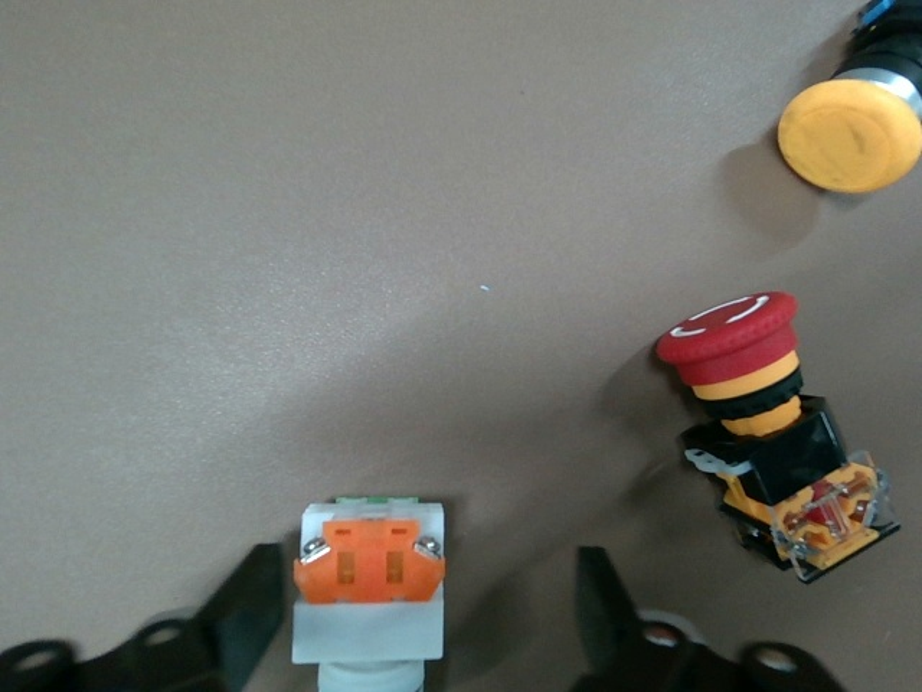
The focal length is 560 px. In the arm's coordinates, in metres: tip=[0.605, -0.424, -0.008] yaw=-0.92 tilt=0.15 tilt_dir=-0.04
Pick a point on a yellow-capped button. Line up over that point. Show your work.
Yellow-capped button: pixel (850, 136)
Where the gripper would land: (430, 563)
Offset right in the image ≈ 0.119 m
Offset up in the image ≈ 0.120 m
Image right, in the arm's axes = (cos(yaw), sin(yaw)) = (cos(-0.92), sin(-0.92)) = (0.606, -0.796)
Image up, in the arm's axes = (-sin(yaw), cos(yaw)) = (0.796, 0.606)
Move = offset right × image right + offset up × image up = 0.119 × (0.606, -0.796) + 0.120 × (0.796, 0.606) = (0.168, -0.022) m
Target = tip + move = (0.605, -0.424) + (0.168, -0.022) = (0.773, -0.446) m
Length of the move = √(0.168² + (-0.022)²) = 0.169 m
Lined up before moving (within 0.02 m)? 0.169 ≥ 0.02, so no
